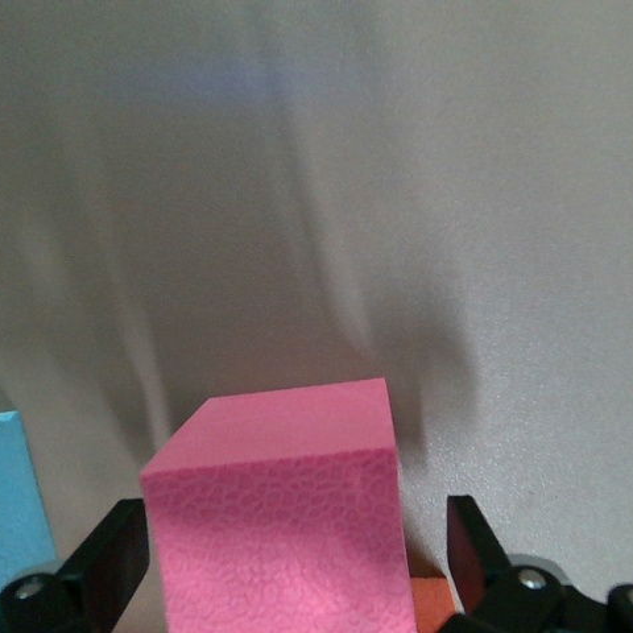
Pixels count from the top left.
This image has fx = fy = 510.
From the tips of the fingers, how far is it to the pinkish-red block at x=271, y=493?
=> Distance is 4.9 cm.
